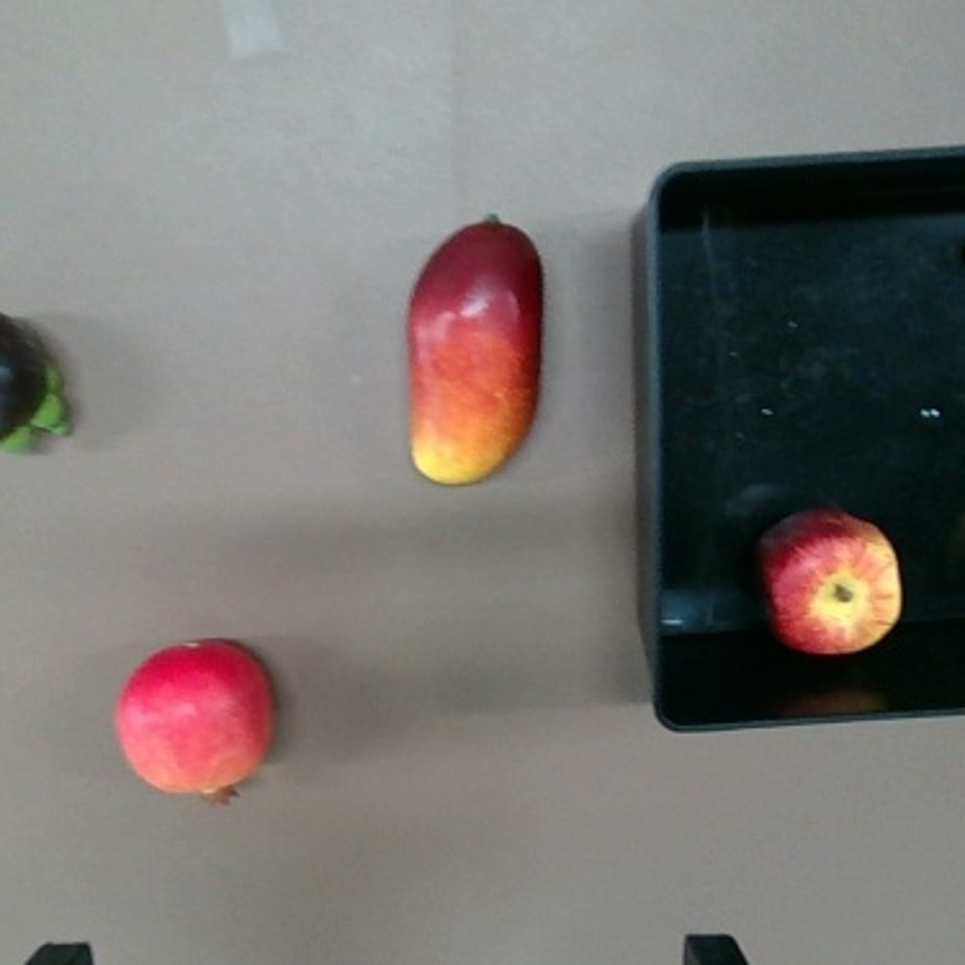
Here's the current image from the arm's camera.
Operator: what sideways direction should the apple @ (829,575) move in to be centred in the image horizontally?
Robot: left
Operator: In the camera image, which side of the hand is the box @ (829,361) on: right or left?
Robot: right
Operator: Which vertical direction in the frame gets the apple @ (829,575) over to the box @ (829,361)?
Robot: up
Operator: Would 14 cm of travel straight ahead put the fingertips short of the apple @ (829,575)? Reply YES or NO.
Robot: YES
